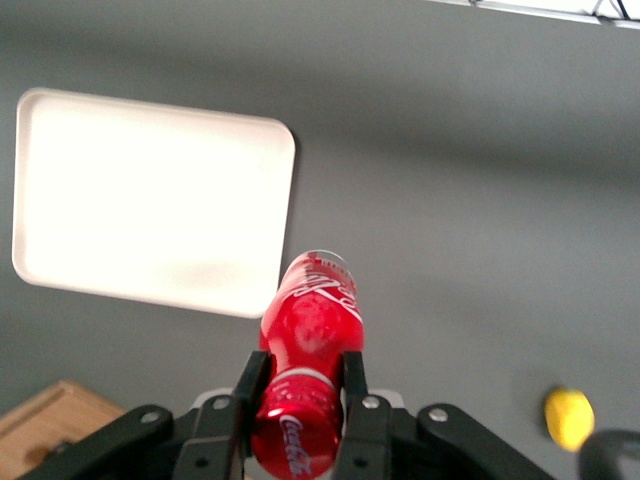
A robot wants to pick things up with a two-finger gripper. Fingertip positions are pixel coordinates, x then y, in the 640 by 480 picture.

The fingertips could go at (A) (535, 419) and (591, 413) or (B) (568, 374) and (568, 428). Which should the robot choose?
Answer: A

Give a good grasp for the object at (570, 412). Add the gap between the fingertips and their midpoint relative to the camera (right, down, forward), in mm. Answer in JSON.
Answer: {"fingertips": [[536, 425], [586, 392]], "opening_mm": 85, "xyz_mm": [338, 241, 545]}

